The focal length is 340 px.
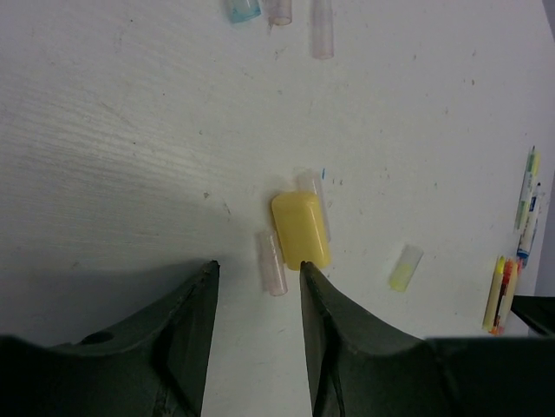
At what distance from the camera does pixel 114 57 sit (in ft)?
0.379

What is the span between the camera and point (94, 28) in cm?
11.0

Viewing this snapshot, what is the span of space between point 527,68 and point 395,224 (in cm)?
39.8

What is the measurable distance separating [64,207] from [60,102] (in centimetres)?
3.4

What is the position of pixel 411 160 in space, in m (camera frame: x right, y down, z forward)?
(0.103, -0.041, 0.269)

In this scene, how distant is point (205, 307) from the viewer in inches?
4.31

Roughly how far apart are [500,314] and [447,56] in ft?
1.300

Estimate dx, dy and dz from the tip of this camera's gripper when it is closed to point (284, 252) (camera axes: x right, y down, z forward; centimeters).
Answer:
(0.9, -0.3, 2.7)

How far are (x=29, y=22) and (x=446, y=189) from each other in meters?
0.324

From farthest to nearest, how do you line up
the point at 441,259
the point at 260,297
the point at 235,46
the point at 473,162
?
the point at 473,162
the point at 441,259
the point at 260,297
the point at 235,46

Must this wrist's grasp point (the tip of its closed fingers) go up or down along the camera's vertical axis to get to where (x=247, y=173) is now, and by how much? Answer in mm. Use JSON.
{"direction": "up", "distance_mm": 42}

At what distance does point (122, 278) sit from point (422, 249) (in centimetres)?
25.6

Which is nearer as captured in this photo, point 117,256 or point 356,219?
point 117,256

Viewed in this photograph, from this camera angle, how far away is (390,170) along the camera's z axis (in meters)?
0.249

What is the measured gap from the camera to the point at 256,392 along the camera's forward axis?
0.180m

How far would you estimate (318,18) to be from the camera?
180 mm

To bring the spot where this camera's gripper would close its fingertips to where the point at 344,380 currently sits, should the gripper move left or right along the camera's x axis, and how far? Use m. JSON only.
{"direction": "right", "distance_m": 0.019}

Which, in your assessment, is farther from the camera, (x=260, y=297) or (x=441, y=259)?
(x=441, y=259)

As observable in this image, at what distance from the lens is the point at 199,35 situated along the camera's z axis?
0.136 metres

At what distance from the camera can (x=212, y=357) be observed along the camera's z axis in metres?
0.158

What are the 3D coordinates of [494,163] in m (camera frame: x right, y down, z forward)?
(0.265, -0.059, 0.420)

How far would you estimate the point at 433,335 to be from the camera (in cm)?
34.3

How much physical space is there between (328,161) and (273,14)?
3.21 inches

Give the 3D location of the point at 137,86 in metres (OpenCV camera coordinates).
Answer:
(-0.053, -0.045, 0.122)

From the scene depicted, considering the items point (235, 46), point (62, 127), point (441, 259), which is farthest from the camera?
point (441, 259)

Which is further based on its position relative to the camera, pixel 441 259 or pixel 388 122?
pixel 441 259

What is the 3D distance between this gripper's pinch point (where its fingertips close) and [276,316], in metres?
0.049
